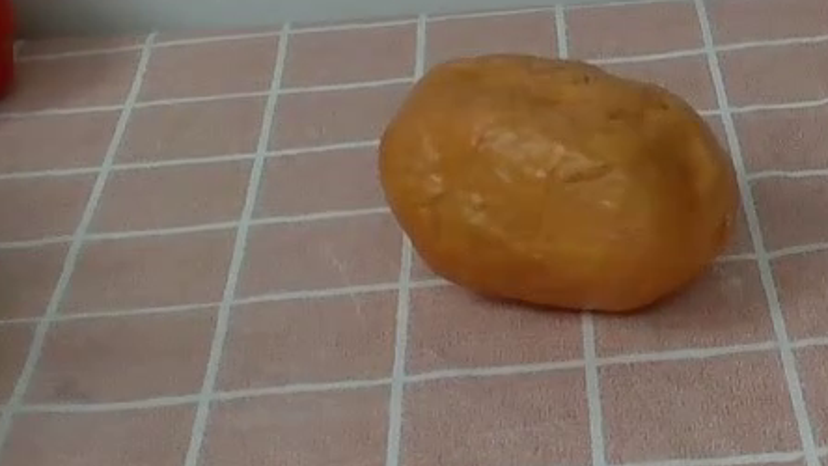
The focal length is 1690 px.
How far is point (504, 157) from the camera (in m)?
0.371
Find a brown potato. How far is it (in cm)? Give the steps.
Location: (560, 187)
Edge pixels: (379, 148), (733, 219)
Size in pixels = √((733 − 379)² + (219 − 148)²) = 361 px
Real size ≈ 8.4 cm
Depth = focal length × real size / size in pixels = 1690 × 8.4 / 361 = 39.3 cm
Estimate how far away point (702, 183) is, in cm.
37.6
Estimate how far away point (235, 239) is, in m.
0.442
